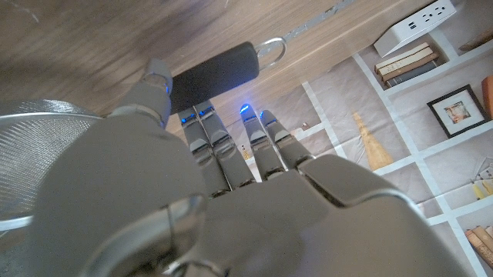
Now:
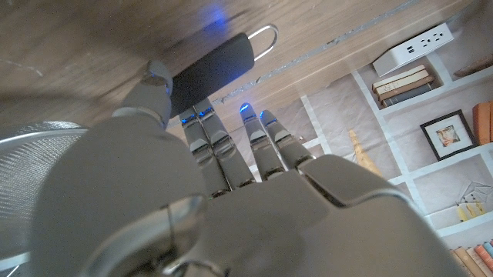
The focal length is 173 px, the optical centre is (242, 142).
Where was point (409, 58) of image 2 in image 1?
[411, 34]
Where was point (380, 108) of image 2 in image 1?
[384, 88]
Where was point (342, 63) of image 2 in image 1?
[341, 42]
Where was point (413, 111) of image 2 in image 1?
[419, 89]
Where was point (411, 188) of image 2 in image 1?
[422, 167]
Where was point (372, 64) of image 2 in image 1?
[373, 45]
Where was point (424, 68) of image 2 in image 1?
[428, 46]
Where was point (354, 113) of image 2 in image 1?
[358, 96]
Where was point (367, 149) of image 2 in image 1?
[373, 131]
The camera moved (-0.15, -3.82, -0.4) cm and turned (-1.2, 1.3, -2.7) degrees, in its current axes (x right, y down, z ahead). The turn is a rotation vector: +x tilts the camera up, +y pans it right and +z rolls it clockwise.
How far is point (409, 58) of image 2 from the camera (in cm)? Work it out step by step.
Same point in image 1: (411, 34)
Lens distortion: small, but non-square pixels can throw off triangulation
Depth by eye ~ 42.0 cm
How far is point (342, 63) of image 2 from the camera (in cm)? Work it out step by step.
Same point in image 1: (341, 42)
Lens distortion: small, but non-square pixels can throw off triangulation
Depth by eye ~ 36.5 cm
